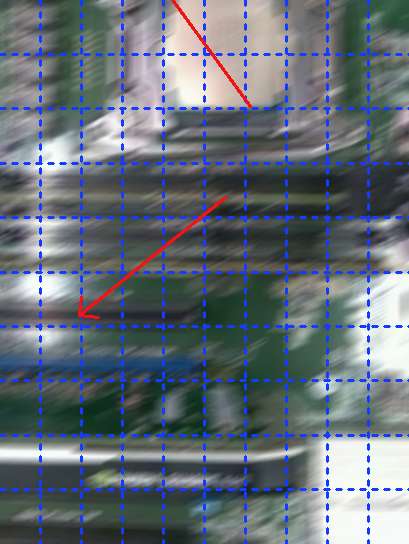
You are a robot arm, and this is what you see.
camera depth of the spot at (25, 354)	19.3 centimeters
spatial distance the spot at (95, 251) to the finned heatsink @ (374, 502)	13.0 centimeters
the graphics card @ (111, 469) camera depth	12.5 centimeters
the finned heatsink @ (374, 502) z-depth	18.8 centimeters
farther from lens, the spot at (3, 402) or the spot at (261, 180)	the spot at (261, 180)
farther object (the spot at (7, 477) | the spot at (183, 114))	the spot at (183, 114)
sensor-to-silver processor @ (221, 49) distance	18.2 centimeters
